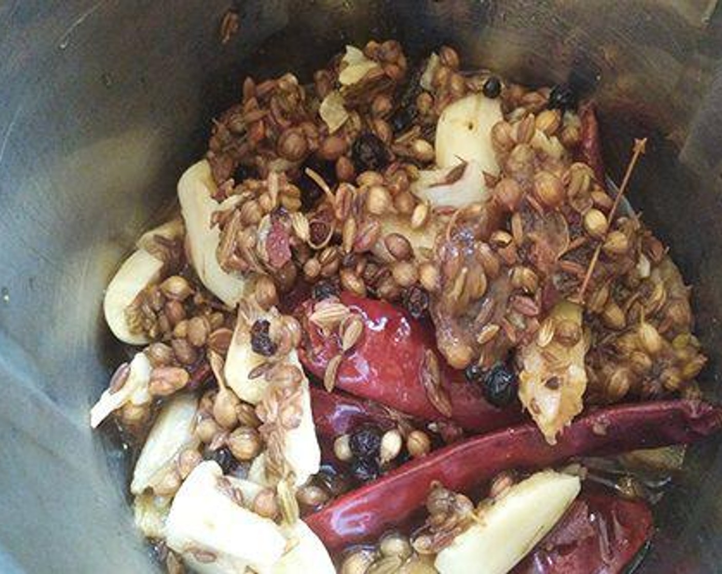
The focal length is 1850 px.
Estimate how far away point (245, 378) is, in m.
0.266
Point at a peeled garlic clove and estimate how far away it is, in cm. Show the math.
Location: (205, 233)
Edges: (190, 167), (226, 304)
Size in pixels = √((226 − 190)² + (304 − 167)²) = 142 px
Physical size ≈ 2.1 cm
Distance from the camera = focal length × physical size ÷ size in pixels = 1850 × 2.1 ÷ 142 = 27.4 cm
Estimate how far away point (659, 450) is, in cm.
27.7
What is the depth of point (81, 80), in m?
0.273
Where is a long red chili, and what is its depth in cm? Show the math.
Location: (398, 366)
Edges: (298, 314), (515, 422)
Size in pixels = √((515 − 298)² + (422 − 314)²) = 242 px
Physical size ≈ 3.5 cm
Distance from the camera = focal length × physical size ÷ size in pixels = 1850 × 3.5 ÷ 242 = 26.8 cm
